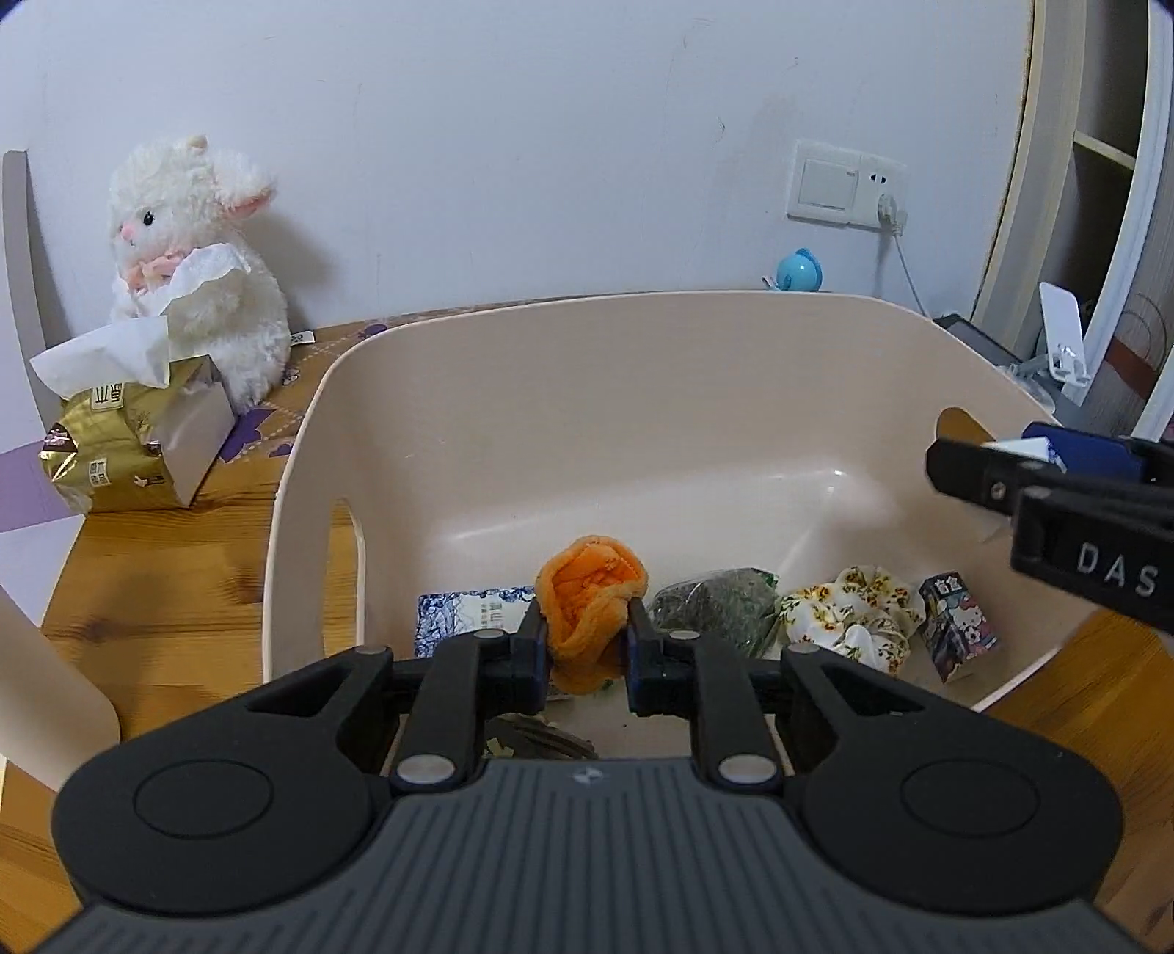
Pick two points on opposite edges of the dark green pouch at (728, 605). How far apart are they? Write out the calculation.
Actual size ~ 5.0 cm
Edge pixels: (665, 586), (776, 620)
Apparent size = sqrt((776 - 665)**2 + (620 - 586)**2) = 116 px
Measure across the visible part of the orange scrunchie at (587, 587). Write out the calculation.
Actual size ~ 4.2 cm
Edge pixels: (558, 688), (606, 536)
Apparent size = sqrt((606 - 558)**2 + (688 - 536)**2) = 159 px
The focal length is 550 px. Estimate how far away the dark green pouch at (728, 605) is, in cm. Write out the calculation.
Depth = focal length * actual size / apparent size = 550 * 5.0 / 116 = 23.7 cm
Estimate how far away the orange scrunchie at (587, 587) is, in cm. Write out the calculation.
Depth = focal length * actual size / apparent size = 550 * 4.2 / 159 = 14.5 cm
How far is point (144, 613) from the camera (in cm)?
22.5
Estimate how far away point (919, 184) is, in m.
0.510
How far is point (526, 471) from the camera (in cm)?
26.8
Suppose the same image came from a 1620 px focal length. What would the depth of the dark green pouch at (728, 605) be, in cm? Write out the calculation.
Depth = focal length * actual size / apparent size = 1620 * 5.0 / 116 = 69.8 cm
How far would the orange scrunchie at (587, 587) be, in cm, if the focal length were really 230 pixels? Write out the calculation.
Depth = focal length * actual size / apparent size = 230 * 4.2 / 159 = 6.1 cm
